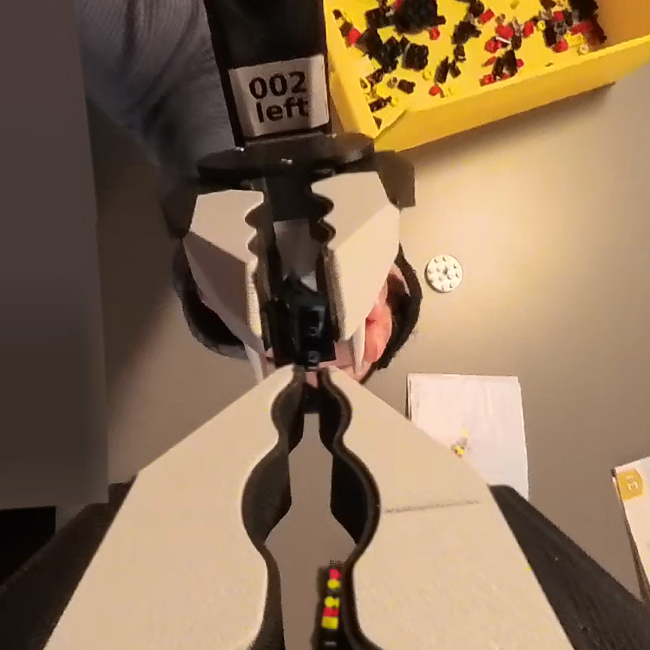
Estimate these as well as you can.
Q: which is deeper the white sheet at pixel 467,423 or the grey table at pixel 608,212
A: The grey table, I'd say.
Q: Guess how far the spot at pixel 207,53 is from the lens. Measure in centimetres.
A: Its depth is about 41.9 cm.
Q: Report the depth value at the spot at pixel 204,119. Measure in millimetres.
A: Somewhere near 392 mm.
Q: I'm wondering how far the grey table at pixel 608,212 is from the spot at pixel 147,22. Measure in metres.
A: I'd say 0.424 m.
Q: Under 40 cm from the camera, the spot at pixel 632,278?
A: no
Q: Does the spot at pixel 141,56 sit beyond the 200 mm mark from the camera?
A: yes
